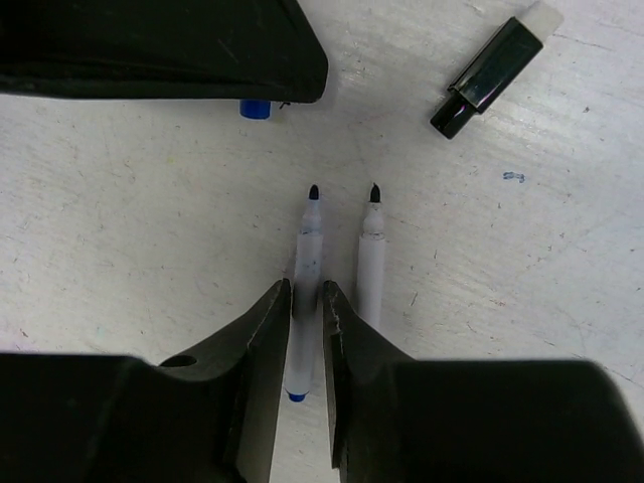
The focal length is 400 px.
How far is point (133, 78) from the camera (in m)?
0.077
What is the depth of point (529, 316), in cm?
14.1
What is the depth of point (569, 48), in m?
0.114
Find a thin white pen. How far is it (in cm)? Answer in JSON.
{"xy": [300, 356], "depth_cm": 15.3}
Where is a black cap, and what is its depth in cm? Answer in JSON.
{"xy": [457, 111], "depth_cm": 11.5}
